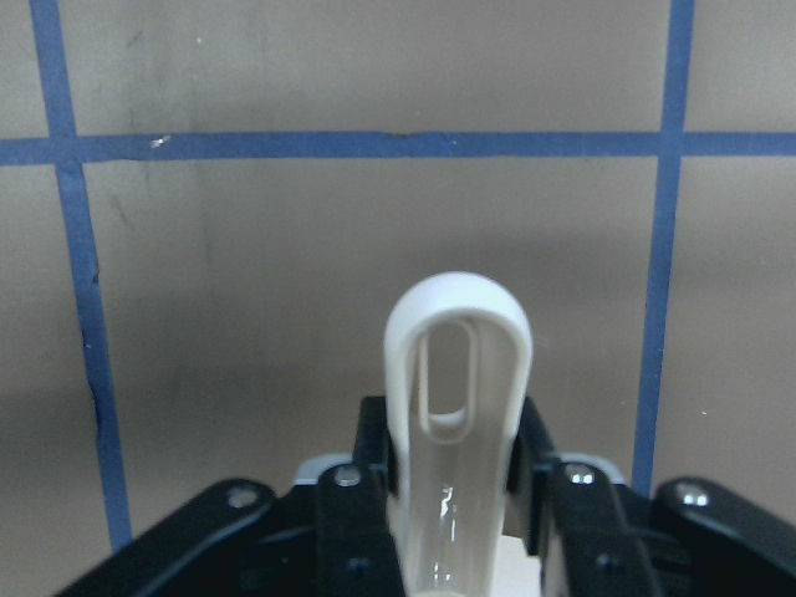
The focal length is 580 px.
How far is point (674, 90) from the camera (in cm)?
22.4
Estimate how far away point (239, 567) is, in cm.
9.8
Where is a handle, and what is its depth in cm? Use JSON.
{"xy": [452, 454], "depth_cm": 15.6}
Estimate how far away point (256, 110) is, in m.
0.21
